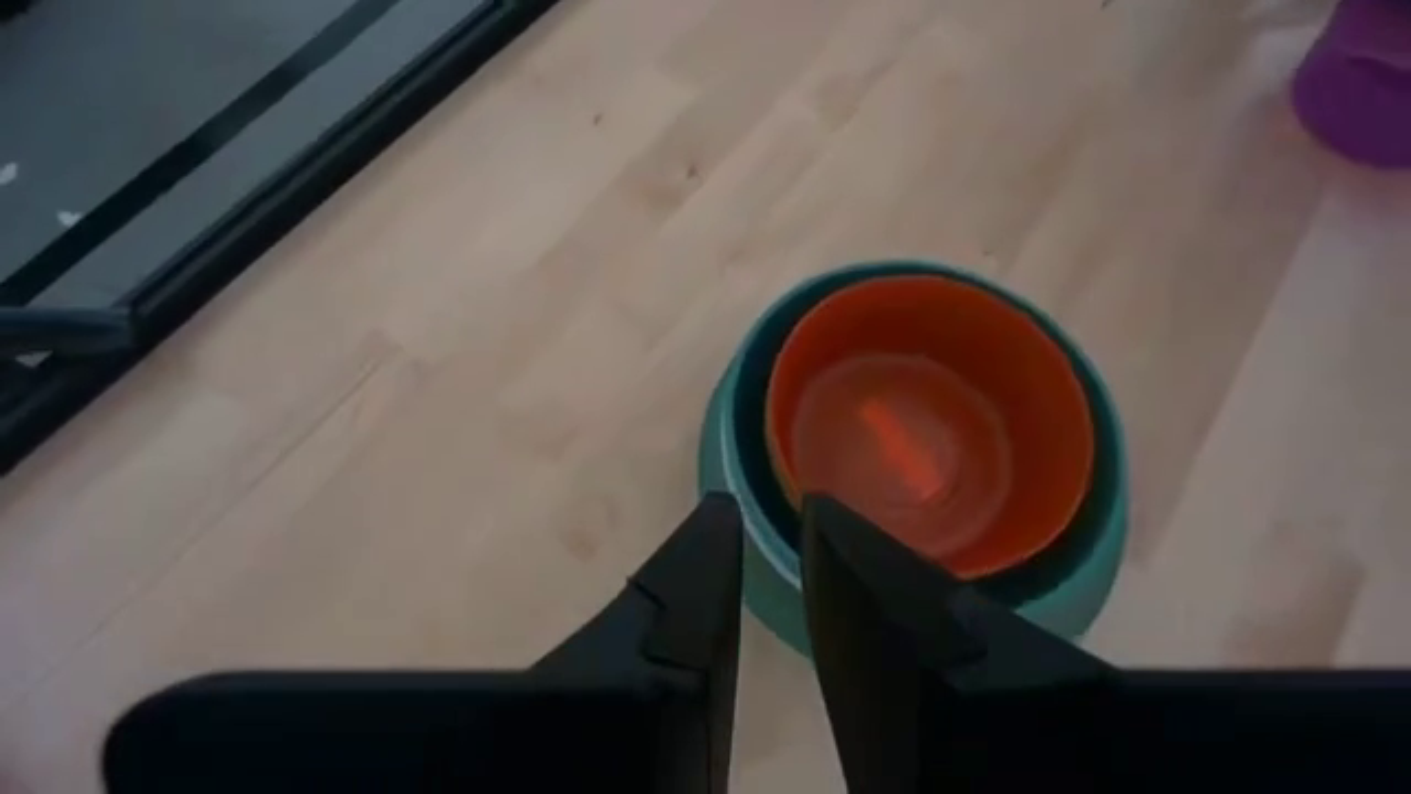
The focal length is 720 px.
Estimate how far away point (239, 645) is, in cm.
32.3
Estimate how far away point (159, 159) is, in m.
1.34
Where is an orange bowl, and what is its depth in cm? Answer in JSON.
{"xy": [929, 420], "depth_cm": 30.0}
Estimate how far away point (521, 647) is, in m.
0.32
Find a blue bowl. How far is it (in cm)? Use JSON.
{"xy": [1054, 587], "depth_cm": 24.7}
